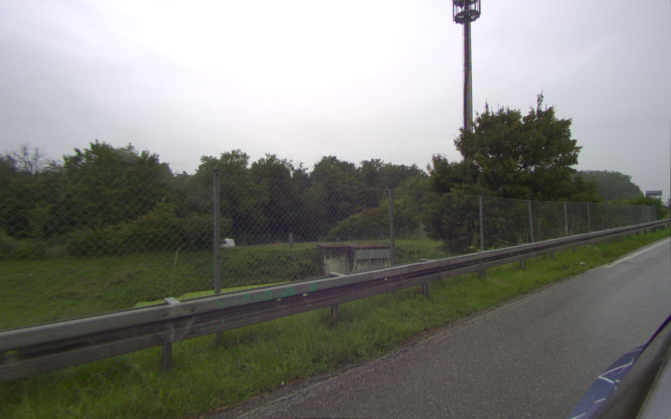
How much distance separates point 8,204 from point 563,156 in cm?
5886

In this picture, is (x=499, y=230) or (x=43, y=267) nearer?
(x=499, y=230)

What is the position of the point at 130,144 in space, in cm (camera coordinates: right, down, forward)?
(-3706, -1098, 6415)

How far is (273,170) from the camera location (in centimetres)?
7323

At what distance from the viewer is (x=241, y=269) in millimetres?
37557

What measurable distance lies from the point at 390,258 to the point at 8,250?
37211 millimetres

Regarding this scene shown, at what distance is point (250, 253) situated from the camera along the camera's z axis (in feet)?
131

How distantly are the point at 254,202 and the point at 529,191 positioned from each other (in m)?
49.9

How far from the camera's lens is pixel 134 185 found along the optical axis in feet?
166

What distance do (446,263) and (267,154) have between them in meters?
50.0

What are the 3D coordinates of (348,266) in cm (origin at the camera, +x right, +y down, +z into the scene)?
(206, 700, 4145)

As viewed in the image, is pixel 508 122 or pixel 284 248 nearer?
pixel 508 122

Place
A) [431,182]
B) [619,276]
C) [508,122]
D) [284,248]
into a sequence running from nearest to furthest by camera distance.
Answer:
[619,276] < [508,122] < [431,182] < [284,248]

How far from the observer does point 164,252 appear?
123 ft

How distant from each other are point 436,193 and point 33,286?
106 ft

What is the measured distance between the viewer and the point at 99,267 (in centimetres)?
3244

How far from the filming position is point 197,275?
1395 inches

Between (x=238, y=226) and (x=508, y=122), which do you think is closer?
(x=508, y=122)

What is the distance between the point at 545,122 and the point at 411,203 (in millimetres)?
39987

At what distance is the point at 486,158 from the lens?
1631 centimetres

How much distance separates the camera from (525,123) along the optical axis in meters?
17.5

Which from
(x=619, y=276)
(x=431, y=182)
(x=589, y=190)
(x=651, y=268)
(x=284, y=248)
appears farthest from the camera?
(x=284, y=248)

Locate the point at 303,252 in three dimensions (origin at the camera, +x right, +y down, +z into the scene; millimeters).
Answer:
(-3297, 5566, 42316)
